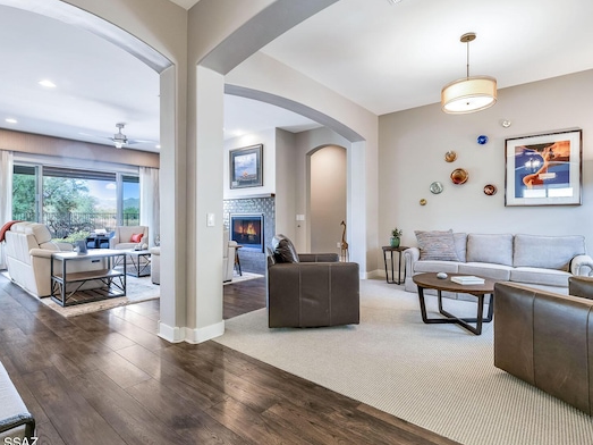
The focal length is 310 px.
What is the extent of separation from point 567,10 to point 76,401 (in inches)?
191

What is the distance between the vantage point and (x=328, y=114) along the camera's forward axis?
4409 millimetres

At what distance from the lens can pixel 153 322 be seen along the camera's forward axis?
3.24 metres

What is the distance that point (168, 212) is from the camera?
2780 millimetres

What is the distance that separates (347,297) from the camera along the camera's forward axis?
9.73 ft

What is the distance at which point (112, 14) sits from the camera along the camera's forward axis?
2.30 metres

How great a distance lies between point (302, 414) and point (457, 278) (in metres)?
2.16

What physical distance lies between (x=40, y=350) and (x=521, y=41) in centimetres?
543

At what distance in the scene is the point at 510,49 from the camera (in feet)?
11.0

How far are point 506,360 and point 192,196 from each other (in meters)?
2.69

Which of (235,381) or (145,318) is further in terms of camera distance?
(145,318)

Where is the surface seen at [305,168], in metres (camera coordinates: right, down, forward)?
(0.21, -1.20, 6.79)

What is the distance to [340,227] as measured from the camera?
7.69 meters

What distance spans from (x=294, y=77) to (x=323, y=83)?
2.02 feet

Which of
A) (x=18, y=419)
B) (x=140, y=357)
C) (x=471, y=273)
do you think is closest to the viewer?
(x=18, y=419)

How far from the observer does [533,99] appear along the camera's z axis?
4.26 m

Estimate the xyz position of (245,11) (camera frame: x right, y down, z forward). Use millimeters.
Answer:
(-372, -1551, 2263)

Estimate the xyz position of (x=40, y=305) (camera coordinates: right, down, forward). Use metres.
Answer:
(-3.16, 1.03, 3.85)

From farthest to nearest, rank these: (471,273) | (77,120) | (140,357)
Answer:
1. (77,120)
2. (471,273)
3. (140,357)

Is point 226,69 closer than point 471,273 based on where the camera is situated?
Yes

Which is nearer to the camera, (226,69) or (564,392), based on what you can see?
(564,392)

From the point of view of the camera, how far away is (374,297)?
13.6 ft

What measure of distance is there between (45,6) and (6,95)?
12.1ft
